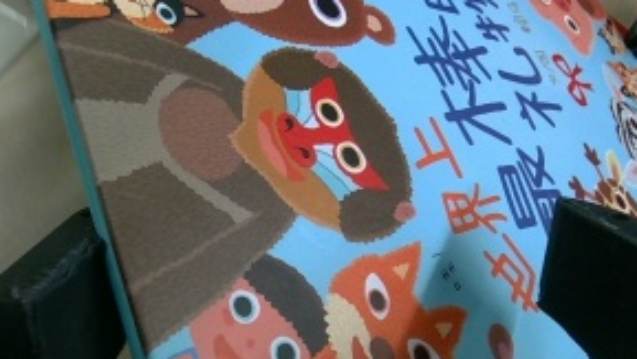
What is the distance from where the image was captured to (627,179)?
0.603 ft

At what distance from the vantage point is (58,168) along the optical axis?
134 mm

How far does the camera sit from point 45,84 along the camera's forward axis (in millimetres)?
141

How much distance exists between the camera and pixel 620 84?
219 mm

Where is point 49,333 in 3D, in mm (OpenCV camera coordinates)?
(-34, 20, 59)

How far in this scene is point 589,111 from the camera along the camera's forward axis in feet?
0.628

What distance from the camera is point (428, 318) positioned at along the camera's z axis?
9.1 cm

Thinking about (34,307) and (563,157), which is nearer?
(34,307)

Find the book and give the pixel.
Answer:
(298,144)

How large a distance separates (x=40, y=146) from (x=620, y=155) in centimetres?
20.5

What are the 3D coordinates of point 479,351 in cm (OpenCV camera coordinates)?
(3.2, 3.4, 9.4)

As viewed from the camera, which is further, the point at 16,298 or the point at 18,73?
the point at 18,73

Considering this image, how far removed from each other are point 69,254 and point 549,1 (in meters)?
0.224

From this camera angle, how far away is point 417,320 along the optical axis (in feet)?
0.295

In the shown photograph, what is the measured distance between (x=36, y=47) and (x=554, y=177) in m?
0.168

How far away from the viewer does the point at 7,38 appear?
14.1 centimetres

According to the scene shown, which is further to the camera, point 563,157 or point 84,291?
point 563,157
